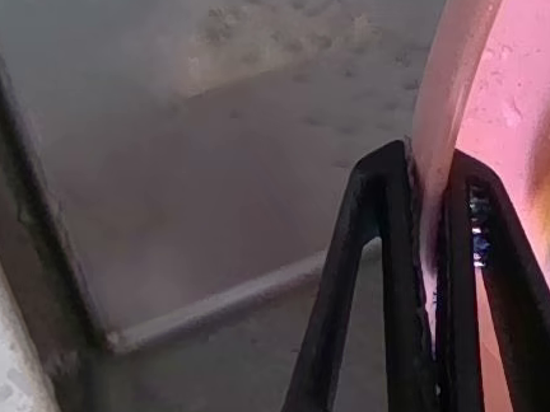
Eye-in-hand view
Is it the surface at (x=490, y=145) or the surface at (x=270, y=294) that's closer to the camera?
Answer: surface at (x=490, y=145)
Judging from the image, how far is the surface at (x=490, y=145) from the surface at (x=275, y=18), in meters? No need to be exact.
Answer: 0.34
how far away is the surface at (x=275, y=18) from the camera in this shot
(in meters) No need to be exact.
Answer: 0.48
Is the surface at (x=68, y=136) at less than 0.3 m from the camera?
Answer: No
Can you tell how far the surface at (x=133, y=37) is from the camera, in meters? No need to be exact.
Answer: 0.46
How far away does the surface at (x=159, y=115) sit from the point where this was shot, in meters? No need to be exact.
Answer: 0.46
How far is the surface at (x=27, y=188) from me, looking through this camera, in meters? No need to be exact.
Answer: 0.45
Find the distance between the surface at (x=133, y=37) and the surface at (x=68, y=136). (in meters) No need to be exact.
Answer: 0.06
